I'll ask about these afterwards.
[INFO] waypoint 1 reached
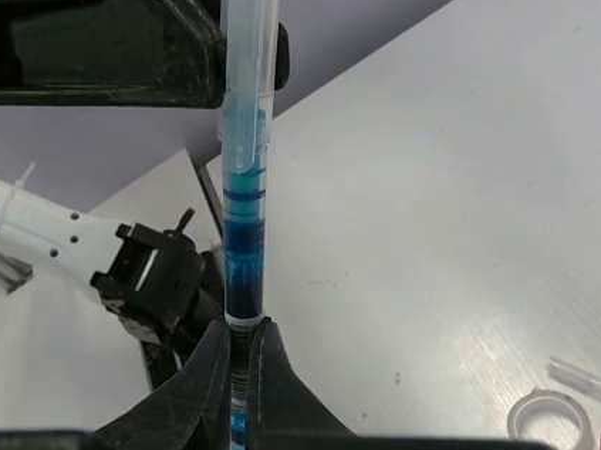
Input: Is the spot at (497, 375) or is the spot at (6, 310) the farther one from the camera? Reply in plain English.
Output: The farther one is the spot at (6, 310).
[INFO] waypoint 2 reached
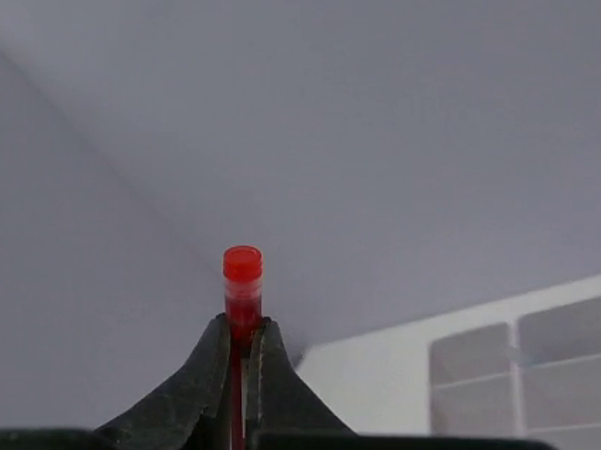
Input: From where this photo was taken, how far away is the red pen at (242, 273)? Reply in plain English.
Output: 133 mm.
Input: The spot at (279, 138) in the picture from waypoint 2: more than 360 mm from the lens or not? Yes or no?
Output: yes
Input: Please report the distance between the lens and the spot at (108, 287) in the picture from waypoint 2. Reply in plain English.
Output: It's about 913 mm away.
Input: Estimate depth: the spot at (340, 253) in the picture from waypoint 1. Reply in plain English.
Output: The camera is 551 mm from the spot at (340, 253) in the picture from waypoint 1.
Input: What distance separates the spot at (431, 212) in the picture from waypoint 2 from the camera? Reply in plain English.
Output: I'd say 741 mm.
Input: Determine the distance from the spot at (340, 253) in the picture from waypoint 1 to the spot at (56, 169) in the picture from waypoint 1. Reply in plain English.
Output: Close to 399 mm.
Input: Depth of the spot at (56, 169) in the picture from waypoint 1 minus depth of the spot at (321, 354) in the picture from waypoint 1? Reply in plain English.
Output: Roughly 213 mm.
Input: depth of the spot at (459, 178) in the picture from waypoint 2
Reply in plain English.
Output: Roughly 691 mm from the viewpoint.
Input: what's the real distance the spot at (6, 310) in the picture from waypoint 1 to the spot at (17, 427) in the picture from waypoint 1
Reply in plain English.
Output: It's about 194 mm.
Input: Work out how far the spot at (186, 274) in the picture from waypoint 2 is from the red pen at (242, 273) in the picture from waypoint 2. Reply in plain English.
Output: That's roughly 916 mm.
